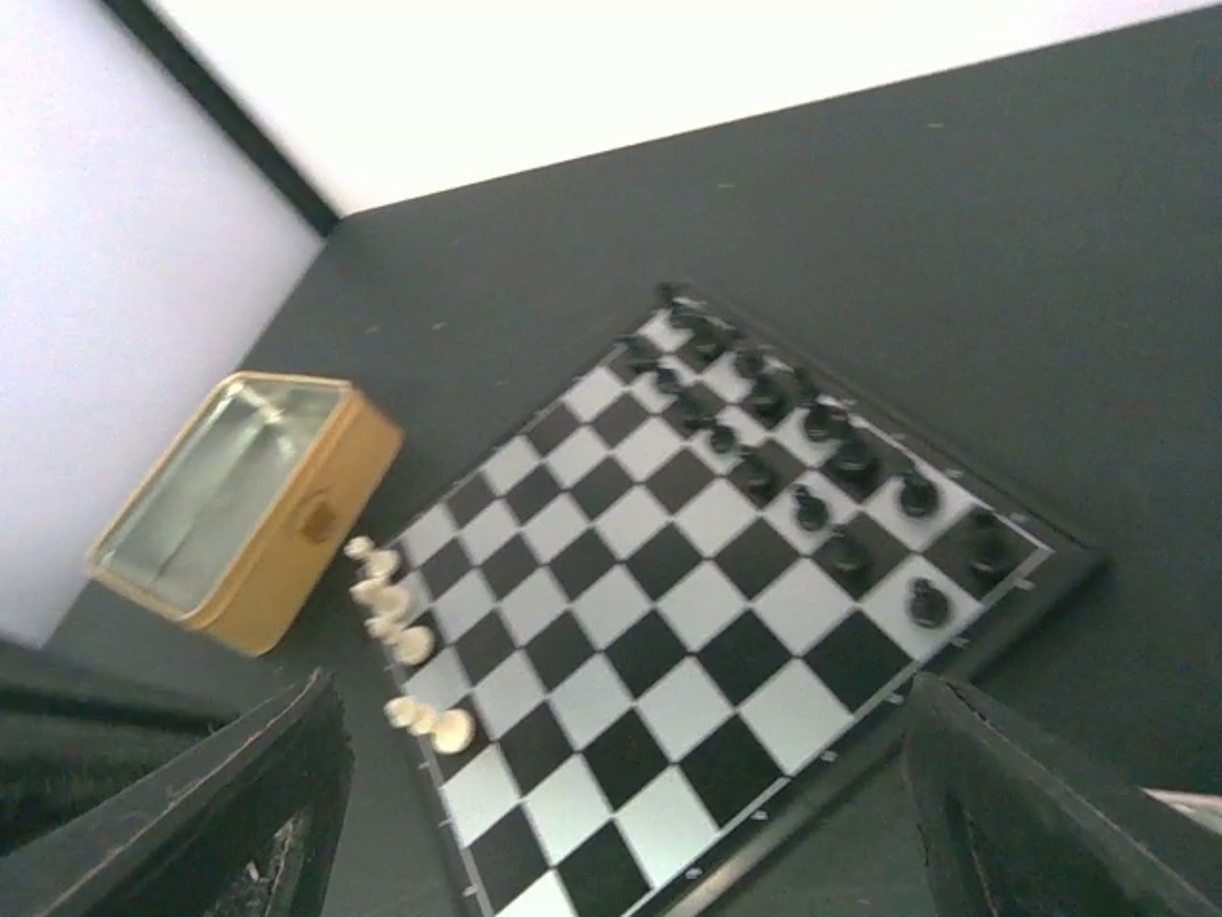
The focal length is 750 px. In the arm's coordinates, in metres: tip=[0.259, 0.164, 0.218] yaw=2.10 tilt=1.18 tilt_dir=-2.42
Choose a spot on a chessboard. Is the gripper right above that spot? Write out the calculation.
Chessboard: pixel (690, 591)
Going straight down, the gripper lands: below the picture
Offset right in the picture ≈ -0.059 m
Offset up in the picture ≈ 0.133 m
Picture right, in the arm's axes = (cos(yaw), sin(yaw)) = (cos(2.10), sin(2.10)) = (-0.505, 0.863)
Picture up, in the arm's axes = (-sin(yaw), cos(yaw)) = (-0.863, -0.505)
Move = offset right * picture right + offset up * picture up = -0.059 * (-0.505, 0.863) + 0.133 * (-0.863, -0.505) = (-0.085, -0.118) m
Target = tip + move = (0.259, 0.164) + (-0.085, -0.118) = (0.174, 0.046) m
Distance to move = sqrt((-0.085)^2 + (-0.118)^2) = 0.145 m
Lined up (within 0.02 m)? 0.145 >= 0.02, so no
